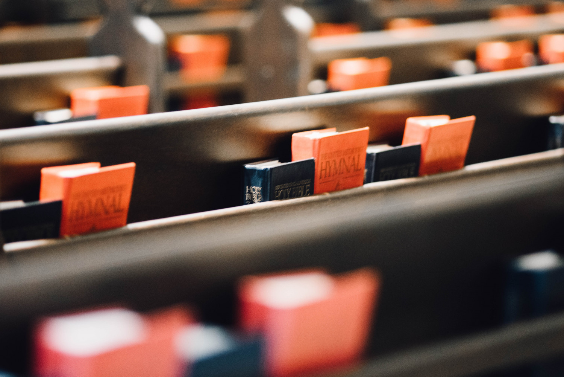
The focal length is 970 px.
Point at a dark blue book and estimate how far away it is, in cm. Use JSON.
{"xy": [278, 180], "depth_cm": 187.8}
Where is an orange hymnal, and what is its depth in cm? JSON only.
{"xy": [89, 195], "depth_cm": 174.5}
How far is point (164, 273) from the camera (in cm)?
117.9
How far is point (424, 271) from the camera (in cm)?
130.9
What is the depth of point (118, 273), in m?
1.163
